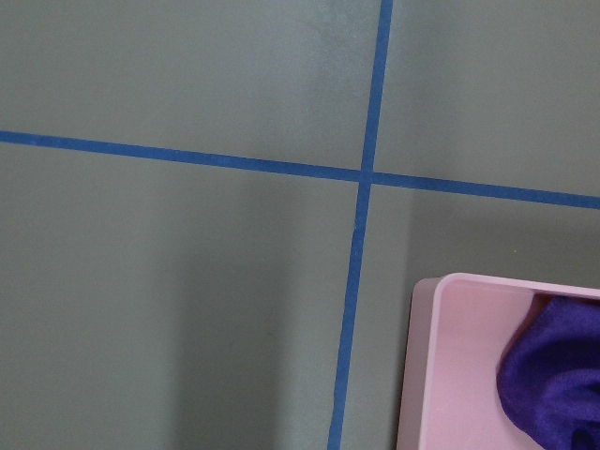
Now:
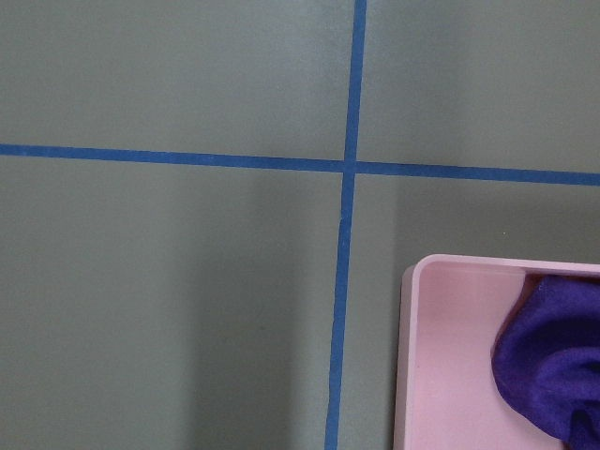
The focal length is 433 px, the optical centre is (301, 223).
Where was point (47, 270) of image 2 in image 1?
[52, 264]
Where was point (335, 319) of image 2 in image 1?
[343, 328]
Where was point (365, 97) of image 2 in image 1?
[385, 108]
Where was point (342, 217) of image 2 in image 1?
[356, 226]
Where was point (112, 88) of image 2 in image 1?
[128, 82]
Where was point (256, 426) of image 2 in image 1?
[259, 431]
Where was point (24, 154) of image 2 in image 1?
[34, 143]
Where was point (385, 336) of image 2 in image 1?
[393, 347]
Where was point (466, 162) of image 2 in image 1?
[481, 179]
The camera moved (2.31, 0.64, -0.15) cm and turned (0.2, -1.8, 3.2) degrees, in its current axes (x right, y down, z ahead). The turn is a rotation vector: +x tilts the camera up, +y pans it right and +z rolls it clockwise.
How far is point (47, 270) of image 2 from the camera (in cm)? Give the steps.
In image 1: (52, 264)
Lens distortion: small
With the camera's turn undone = (52, 264) rotated by (-0.2, 1.8, -3.2) degrees = (72, 278)
Parallax in x = 72 - 47 = 25 px
Pixels from centre = 72 - 301 = -229 px
Depth = (focal length * move right - pixels from centre * move ahead) / parallax = (433 * 2.31 - (-229) * (-0.15)) / 25 = (1000.23 - 34.35) / 25 = 965.88 / 25 = 38.6 cm
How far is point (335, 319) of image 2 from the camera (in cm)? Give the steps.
In image 1: (343, 328)
Lens distortion: small
With the camera's turn undone = (343, 328) rotated by (-0.2, 1.8, -3.2) degrees = (363, 327)
Parallax in x = 363 - 335 = 28 px
Pixels from centre = 363 - 301 = 62 px
Depth = (focal length * move right - pixels from centre * move ahead) / parallax = (433 * 2.31 - 62 * (-0.15)) / 28 = (1000.23 - (-9.3)) / 28 = 1009.53 / 28 = 36.1 cm
